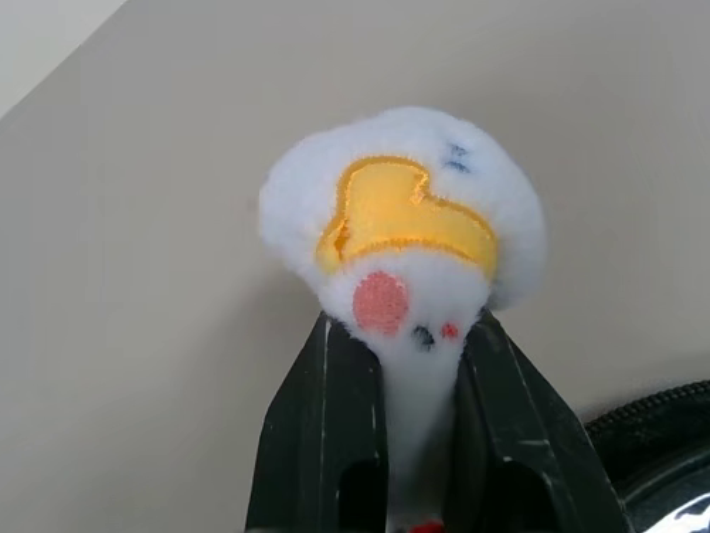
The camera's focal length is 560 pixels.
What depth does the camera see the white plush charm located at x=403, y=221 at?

About 7.4 cm from the camera.

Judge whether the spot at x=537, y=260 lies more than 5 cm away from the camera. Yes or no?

yes

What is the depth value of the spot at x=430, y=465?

7.4 cm, roughly.

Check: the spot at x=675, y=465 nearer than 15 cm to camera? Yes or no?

yes

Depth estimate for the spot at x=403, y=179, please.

It's 7.8 cm away.

